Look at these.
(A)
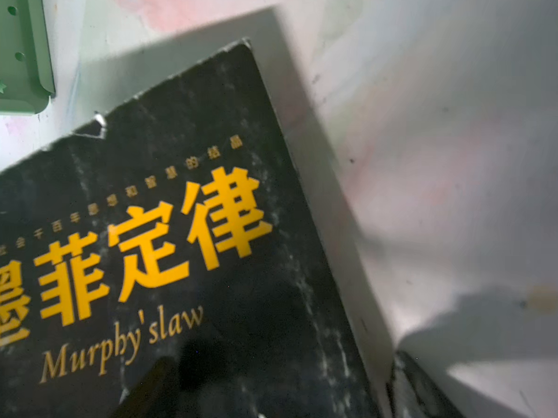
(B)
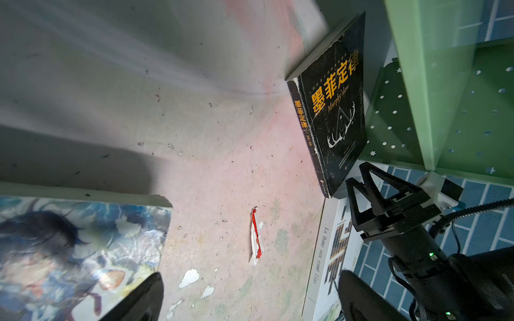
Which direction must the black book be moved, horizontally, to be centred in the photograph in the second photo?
left
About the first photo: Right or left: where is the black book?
left
